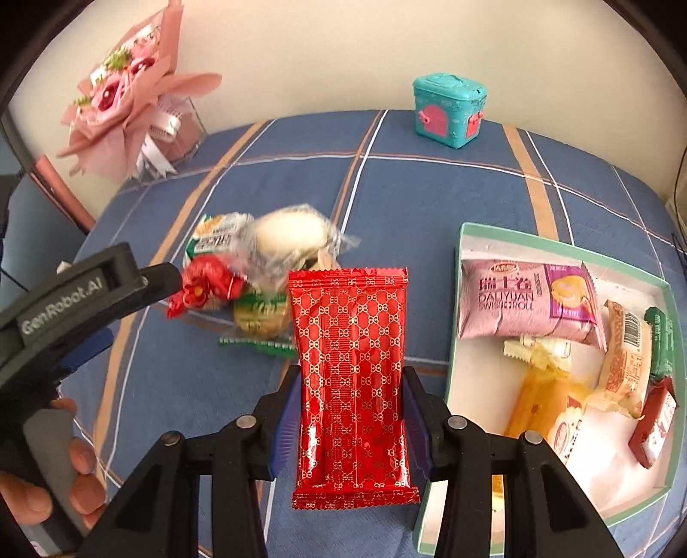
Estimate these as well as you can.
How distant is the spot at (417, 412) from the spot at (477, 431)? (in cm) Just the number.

2.2

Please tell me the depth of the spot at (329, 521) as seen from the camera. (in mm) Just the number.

133

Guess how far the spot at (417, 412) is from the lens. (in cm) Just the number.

8.4

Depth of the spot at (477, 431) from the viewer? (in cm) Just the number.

6.9

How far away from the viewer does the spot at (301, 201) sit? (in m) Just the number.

0.258

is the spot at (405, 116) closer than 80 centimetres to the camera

Yes.

